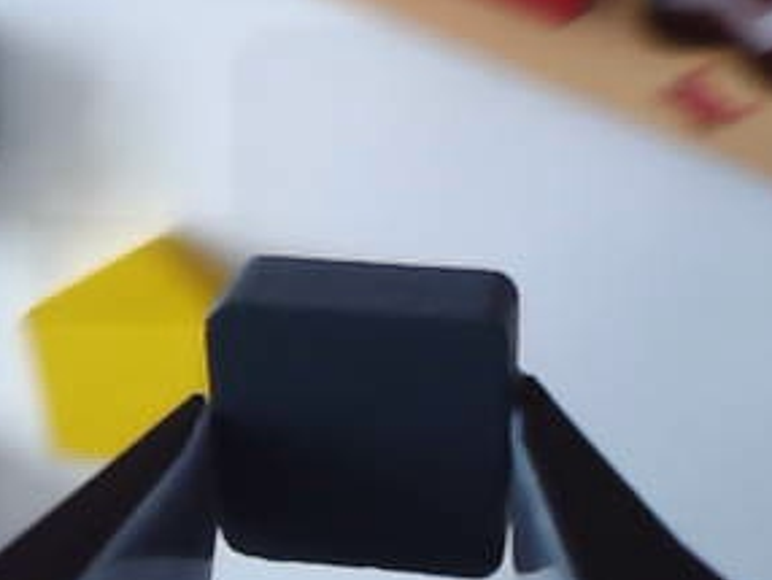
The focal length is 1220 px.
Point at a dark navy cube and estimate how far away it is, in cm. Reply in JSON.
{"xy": [360, 379], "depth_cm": 11.6}
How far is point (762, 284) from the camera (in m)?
0.19
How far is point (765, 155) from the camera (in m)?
0.17
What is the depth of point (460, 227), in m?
0.19
